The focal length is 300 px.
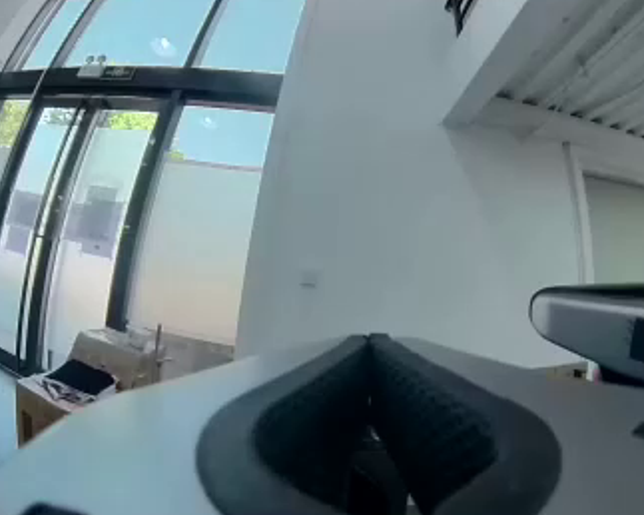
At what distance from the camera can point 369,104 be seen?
184.0 centimetres

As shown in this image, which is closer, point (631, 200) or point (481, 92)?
point (481, 92)

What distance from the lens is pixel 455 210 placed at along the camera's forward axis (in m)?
1.788

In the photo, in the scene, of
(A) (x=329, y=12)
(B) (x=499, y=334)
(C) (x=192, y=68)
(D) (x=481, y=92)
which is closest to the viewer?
(D) (x=481, y=92)

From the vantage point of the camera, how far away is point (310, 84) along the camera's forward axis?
6.046 ft

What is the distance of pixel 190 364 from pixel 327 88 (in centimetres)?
206.9

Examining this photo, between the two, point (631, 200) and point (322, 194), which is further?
point (631, 200)

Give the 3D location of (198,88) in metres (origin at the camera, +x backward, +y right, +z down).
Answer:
(-2.102, -1.035, -1.302)

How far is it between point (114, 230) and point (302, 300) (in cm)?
152.1

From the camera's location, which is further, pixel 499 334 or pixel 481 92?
pixel 499 334

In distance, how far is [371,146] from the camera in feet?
5.954

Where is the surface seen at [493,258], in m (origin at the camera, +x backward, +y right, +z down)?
(-1.759, 1.093, 0.040)

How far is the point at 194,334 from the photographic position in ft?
6.467

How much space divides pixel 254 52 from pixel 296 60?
0.630 meters

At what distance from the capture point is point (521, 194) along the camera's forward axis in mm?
1814

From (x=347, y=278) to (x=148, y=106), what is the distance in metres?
2.142

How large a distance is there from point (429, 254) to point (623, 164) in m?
2.190

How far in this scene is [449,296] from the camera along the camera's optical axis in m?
1.732

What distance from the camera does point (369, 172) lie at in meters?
1.798

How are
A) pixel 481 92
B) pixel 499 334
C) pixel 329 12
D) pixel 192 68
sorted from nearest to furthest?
pixel 481 92
pixel 499 334
pixel 329 12
pixel 192 68

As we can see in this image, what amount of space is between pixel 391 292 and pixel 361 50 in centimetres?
175.3

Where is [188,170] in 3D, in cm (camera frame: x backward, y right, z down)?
(-212.1, -101.5, -61.5)

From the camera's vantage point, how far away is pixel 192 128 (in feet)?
7.142
